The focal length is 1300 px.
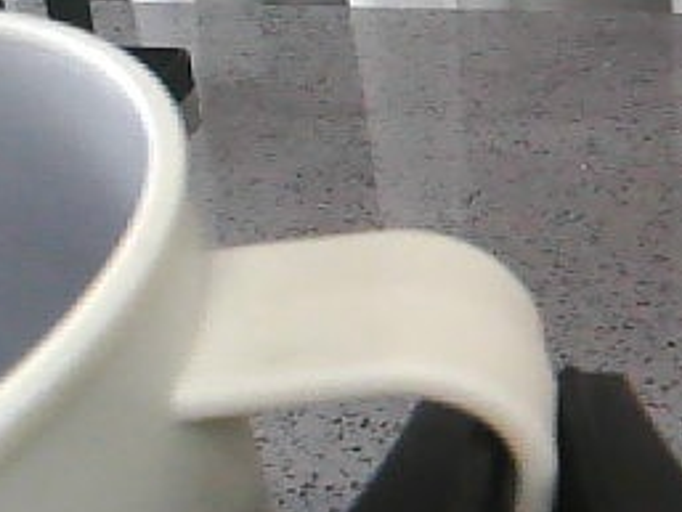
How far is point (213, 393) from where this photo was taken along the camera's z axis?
0.091m

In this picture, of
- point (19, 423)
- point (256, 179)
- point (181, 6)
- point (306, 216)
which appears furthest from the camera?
point (181, 6)

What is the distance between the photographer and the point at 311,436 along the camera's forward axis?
296mm

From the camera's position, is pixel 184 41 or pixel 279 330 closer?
pixel 279 330

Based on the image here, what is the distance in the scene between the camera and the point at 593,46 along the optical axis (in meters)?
0.462

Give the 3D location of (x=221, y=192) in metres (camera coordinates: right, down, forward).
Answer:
(-0.036, -0.020, 0.405)

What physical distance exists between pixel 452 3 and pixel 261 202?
0.158m

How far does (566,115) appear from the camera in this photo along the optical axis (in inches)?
16.35

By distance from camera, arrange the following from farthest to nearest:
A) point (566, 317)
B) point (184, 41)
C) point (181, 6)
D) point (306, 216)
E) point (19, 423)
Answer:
point (181, 6) → point (184, 41) → point (306, 216) → point (566, 317) → point (19, 423)

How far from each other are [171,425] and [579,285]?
0.815ft

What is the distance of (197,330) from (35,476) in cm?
1.8

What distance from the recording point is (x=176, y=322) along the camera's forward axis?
91 millimetres

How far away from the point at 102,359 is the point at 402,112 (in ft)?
1.175

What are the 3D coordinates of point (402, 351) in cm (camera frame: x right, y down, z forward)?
(0.4, 0.7, 9.3)

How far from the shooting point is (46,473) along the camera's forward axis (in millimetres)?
80

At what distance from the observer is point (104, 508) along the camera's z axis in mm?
85

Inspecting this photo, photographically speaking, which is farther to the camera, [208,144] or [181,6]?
[181,6]

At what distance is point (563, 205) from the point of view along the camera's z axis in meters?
0.365

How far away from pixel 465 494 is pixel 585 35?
0.400 metres

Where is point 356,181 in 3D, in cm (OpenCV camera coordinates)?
(0.5, -2.2, 39.7)

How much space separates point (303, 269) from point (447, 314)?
0.012m

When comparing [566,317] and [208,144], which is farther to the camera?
[208,144]

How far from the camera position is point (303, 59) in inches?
19.15
